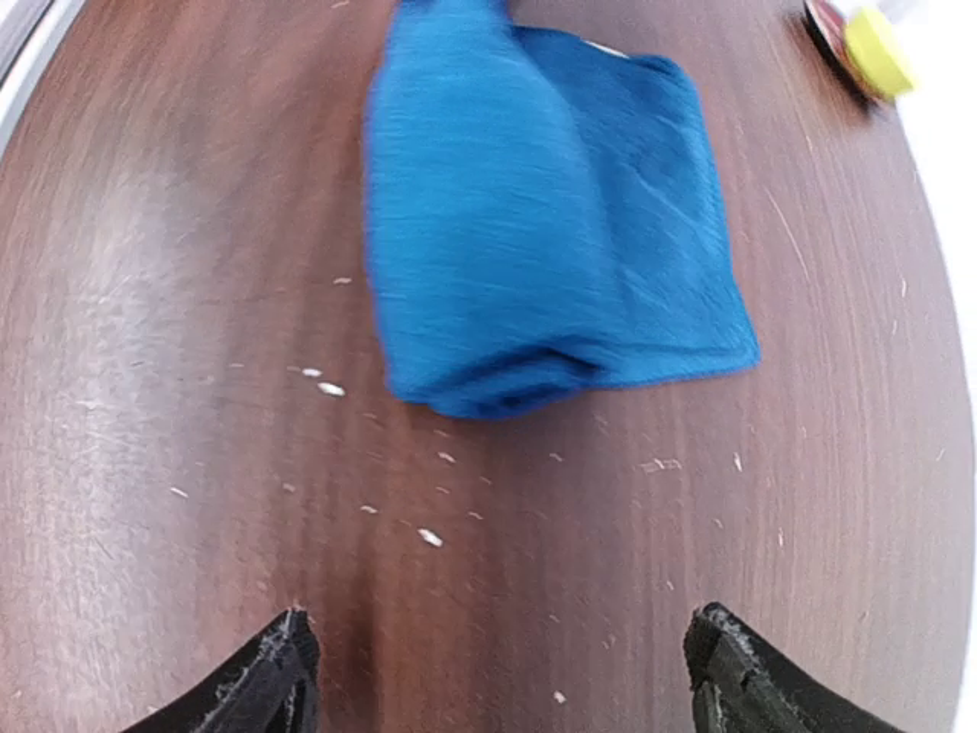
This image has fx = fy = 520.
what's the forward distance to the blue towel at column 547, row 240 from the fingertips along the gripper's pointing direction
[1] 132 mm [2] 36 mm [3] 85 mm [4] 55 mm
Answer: [4]
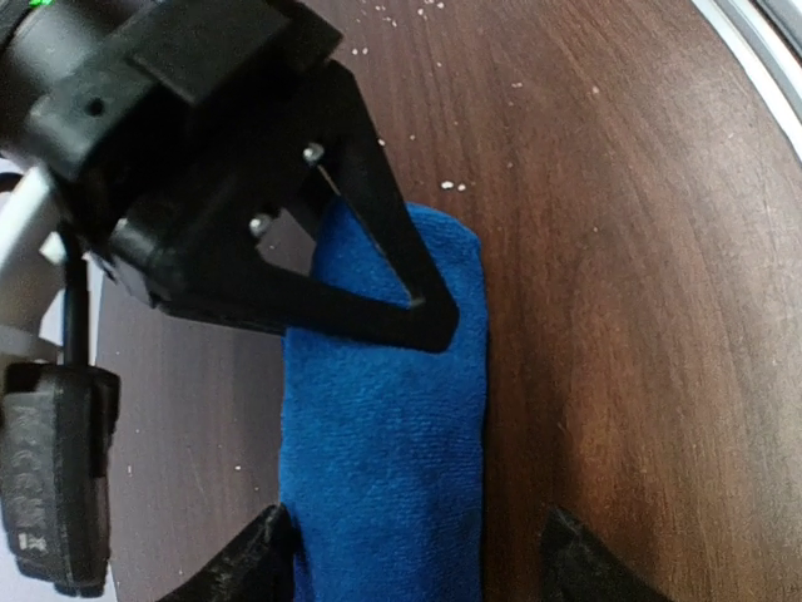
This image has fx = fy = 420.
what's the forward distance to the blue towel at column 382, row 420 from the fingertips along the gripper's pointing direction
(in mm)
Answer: 19 mm
